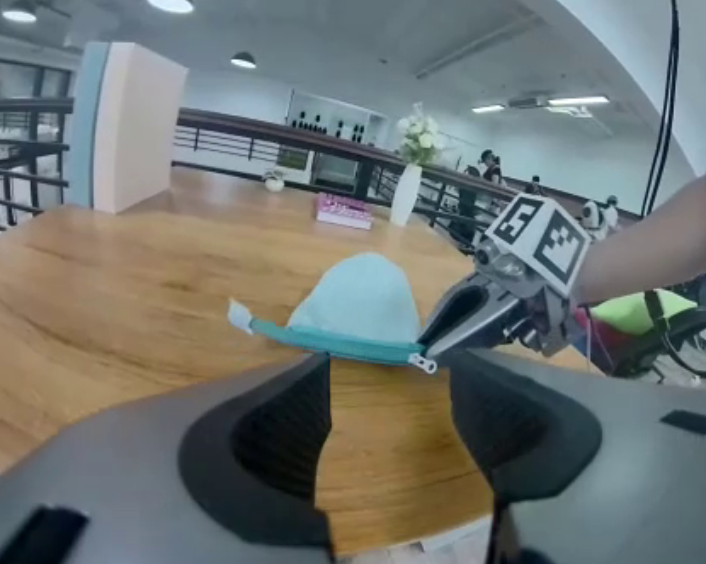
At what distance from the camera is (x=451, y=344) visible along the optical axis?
0.736 feet

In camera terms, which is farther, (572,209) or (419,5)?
(572,209)

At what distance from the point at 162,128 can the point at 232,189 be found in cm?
28.7

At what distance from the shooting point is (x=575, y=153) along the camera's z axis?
3.257m

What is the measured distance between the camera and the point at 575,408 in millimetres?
44

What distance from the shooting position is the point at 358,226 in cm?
70.3

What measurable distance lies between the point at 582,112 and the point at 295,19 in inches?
202.07

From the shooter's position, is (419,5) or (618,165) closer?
(419,5)

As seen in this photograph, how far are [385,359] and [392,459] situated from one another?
0.295 ft

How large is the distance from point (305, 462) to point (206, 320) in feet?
0.819

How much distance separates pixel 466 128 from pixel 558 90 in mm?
2194

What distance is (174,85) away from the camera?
43.4 centimetres

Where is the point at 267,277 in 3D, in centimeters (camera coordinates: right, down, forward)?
(-12.9, -0.4, 39.0)

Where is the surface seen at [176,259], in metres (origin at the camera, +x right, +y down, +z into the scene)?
(-0.271, -0.025, 0.363)

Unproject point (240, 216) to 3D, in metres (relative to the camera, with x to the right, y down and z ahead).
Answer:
(-0.265, -0.144, 0.572)

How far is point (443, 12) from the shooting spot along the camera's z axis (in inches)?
81.48

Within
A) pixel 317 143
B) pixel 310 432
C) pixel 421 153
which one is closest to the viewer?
pixel 310 432

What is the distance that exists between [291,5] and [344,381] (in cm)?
498.7

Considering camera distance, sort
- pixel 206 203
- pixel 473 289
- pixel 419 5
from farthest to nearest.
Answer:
1. pixel 419 5
2. pixel 206 203
3. pixel 473 289

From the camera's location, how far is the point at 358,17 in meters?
2.686

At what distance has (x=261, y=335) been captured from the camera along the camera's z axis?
0.289m

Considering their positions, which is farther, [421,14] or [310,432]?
[421,14]

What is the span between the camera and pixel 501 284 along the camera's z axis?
0.748 feet
